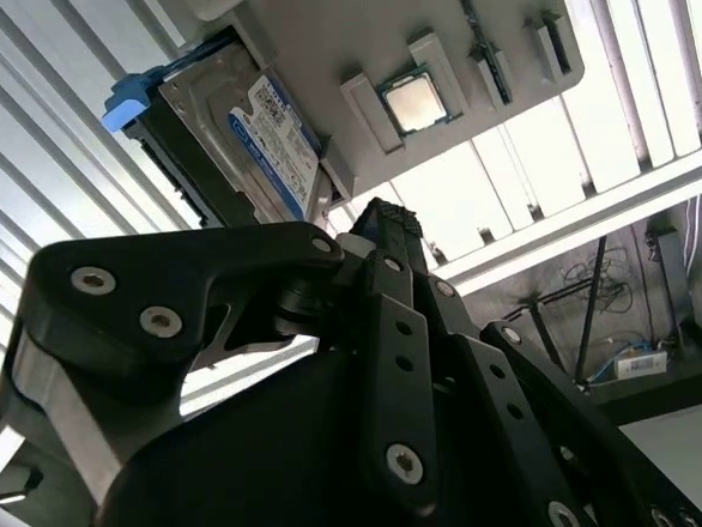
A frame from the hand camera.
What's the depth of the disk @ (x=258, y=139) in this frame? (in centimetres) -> 21.9 centimetres
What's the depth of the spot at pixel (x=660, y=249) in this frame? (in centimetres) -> 123.5 centimetres
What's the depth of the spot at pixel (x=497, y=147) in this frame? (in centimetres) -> 32.7 centimetres
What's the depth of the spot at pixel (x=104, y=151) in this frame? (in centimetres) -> 33.8 centimetres
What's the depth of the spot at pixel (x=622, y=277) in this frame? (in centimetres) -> 134.5 centimetres
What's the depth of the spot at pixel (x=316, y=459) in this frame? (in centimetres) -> 6.7 centimetres
